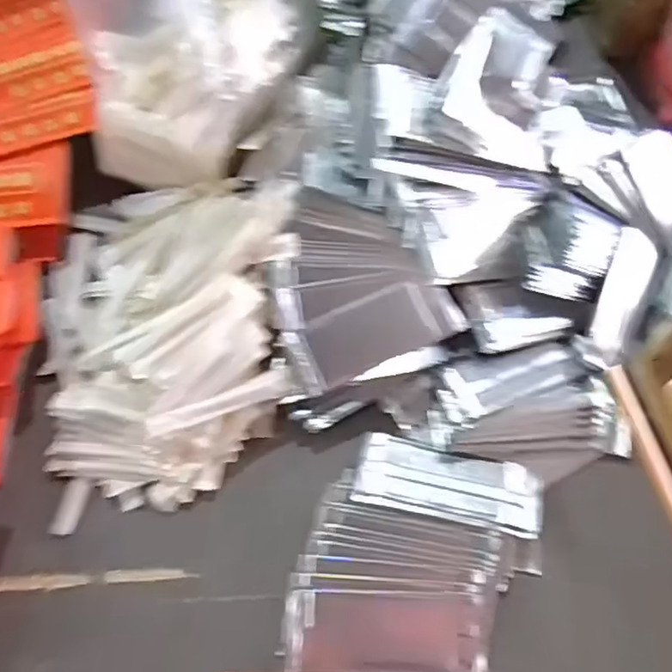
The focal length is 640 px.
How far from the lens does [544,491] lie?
1.429ft

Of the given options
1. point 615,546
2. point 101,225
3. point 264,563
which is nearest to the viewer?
point 615,546

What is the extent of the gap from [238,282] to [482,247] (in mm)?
178

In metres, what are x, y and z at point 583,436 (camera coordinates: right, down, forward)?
(0.174, 0.070, 0.439)

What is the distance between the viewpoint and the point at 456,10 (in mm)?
461

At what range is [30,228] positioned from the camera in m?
0.536

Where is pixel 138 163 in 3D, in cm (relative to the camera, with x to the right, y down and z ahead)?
(-15.1, -13.4, 51.0)

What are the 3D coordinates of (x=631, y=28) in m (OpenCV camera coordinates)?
(0.284, -0.295, 0.589)

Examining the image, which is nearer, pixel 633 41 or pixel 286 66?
pixel 286 66

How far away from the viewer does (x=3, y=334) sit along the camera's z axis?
0.479 meters

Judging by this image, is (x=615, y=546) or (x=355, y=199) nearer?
(x=615, y=546)

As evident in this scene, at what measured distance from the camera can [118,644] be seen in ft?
1.421

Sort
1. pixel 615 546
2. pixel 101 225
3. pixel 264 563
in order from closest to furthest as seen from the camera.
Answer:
pixel 615 546 < pixel 264 563 < pixel 101 225

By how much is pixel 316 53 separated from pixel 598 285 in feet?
1.150

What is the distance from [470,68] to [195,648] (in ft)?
1.465

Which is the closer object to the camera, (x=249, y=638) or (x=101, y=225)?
(x=249, y=638)

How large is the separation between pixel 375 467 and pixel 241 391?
107 mm

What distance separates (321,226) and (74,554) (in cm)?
28.2

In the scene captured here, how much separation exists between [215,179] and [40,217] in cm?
14.7

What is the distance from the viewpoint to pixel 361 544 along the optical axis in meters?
0.432

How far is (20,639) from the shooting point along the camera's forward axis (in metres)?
0.417

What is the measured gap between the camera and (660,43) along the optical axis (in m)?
0.583

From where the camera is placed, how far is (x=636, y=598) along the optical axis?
405 mm
